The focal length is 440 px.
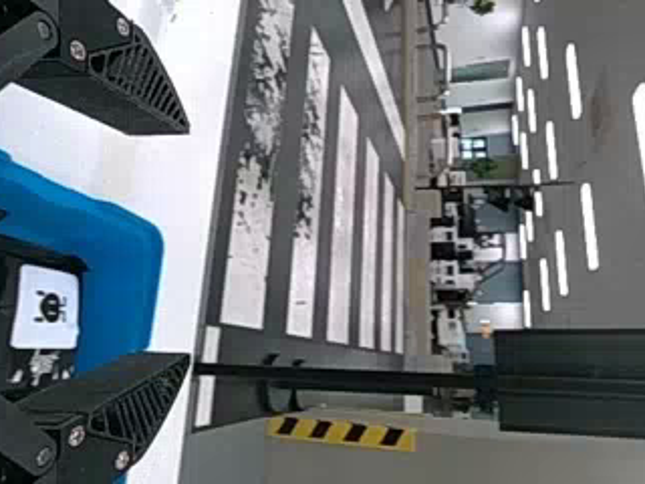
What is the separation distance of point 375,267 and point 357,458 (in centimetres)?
281.6

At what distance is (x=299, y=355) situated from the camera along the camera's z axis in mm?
2838

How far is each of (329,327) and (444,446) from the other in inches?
57.24

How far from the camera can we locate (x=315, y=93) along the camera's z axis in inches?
128.76

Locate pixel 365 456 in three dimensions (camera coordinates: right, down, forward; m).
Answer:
(0.218, 1.071, 2.168)

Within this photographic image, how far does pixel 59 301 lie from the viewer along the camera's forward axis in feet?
1.265

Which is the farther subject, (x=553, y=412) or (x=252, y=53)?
(x=252, y=53)

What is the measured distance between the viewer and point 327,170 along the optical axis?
11.380ft

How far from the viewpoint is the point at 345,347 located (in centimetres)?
372.6

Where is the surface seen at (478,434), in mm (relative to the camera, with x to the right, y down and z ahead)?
(763, 941, 2094)

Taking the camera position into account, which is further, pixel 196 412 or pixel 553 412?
pixel 196 412

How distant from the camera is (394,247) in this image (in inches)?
230.91

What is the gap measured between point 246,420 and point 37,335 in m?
1.995

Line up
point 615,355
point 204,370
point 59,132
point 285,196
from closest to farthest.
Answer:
point 59,132 → point 615,355 → point 204,370 → point 285,196

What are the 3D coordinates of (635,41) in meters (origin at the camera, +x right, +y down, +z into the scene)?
(2.977, -1.907, 3.973)

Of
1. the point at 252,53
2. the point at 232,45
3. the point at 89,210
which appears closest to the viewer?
the point at 89,210

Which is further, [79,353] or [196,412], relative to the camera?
[196,412]

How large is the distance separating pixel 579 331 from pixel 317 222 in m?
2.028

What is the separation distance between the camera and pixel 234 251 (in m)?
2.148

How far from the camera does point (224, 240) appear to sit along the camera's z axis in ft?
6.807

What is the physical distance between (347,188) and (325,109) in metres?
0.786

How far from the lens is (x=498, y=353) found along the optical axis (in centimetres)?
148.6

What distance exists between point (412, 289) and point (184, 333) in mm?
6303
